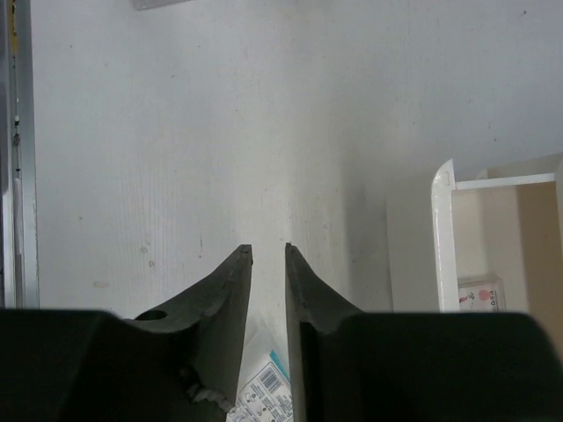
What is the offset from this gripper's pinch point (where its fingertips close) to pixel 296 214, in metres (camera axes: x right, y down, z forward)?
(0.021, -0.019, 0.207)

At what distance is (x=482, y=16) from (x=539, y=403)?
18.72 inches

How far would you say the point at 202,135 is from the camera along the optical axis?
0.349m

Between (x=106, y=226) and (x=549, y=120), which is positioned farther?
(x=549, y=120)

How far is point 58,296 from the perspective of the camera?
0.330 meters

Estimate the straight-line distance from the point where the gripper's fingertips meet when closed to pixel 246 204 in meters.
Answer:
0.206

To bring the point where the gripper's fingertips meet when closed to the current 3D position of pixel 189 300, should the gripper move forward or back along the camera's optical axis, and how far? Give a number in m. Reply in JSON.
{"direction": "back", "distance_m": 0.061}

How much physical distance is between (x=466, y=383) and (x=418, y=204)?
8.68 inches

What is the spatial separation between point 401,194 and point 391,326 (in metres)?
0.252

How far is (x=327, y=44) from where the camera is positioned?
0.365 meters

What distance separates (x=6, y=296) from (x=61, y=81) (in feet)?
0.707

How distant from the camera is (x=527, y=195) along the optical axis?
0.926 ft

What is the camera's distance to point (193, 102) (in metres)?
0.348

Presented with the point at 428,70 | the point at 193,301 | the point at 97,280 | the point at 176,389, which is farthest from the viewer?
the point at 428,70

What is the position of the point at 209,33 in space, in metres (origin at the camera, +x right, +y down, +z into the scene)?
(-0.074, -0.188, 0.352)

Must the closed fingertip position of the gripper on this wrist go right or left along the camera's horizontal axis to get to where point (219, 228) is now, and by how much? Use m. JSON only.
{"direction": "left", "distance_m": 0.057}

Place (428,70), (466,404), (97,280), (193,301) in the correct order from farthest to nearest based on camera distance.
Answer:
(428,70) → (97,280) → (193,301) → (466,404)

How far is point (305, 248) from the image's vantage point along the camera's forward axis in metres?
0.357

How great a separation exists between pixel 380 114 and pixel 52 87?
333mm

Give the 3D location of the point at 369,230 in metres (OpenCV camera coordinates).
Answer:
(0.093, 0.015, 0.365)

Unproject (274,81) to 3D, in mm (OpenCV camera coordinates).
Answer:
(-7, -141, 358)

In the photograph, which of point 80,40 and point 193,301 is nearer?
point 193,301

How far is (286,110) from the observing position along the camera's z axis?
0.358 metres

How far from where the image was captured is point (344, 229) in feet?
1.187

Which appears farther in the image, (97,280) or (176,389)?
(97,280)

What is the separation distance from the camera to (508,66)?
386 millimetres

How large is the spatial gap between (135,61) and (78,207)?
15.7cm
